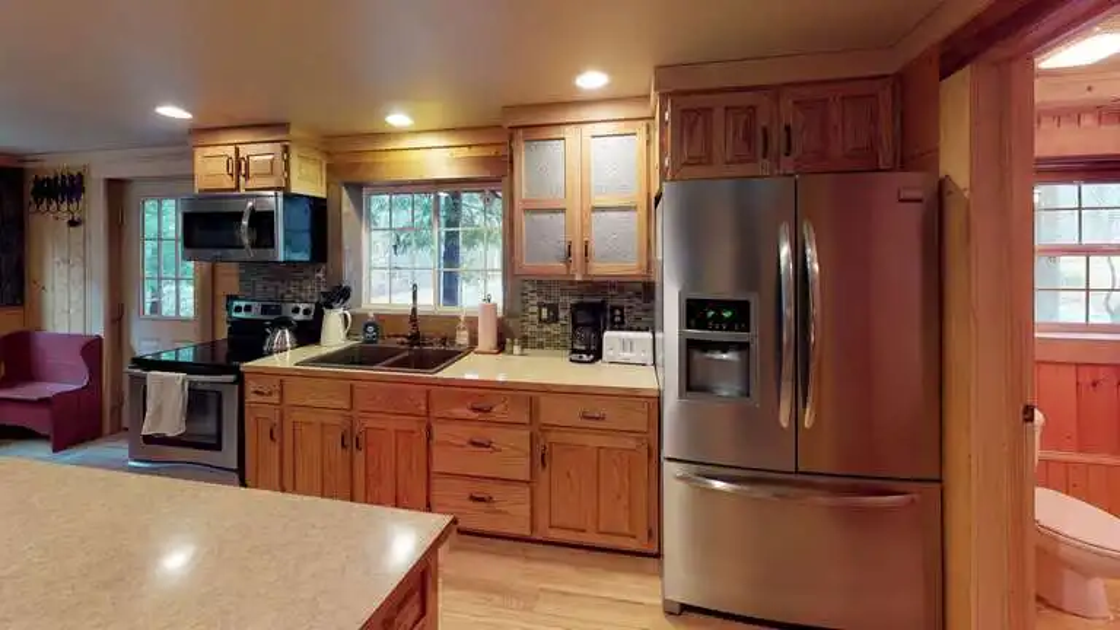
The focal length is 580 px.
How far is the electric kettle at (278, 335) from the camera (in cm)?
335.5
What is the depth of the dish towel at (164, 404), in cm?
295.1
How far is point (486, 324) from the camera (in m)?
3.275
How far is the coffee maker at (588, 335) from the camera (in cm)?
308.0
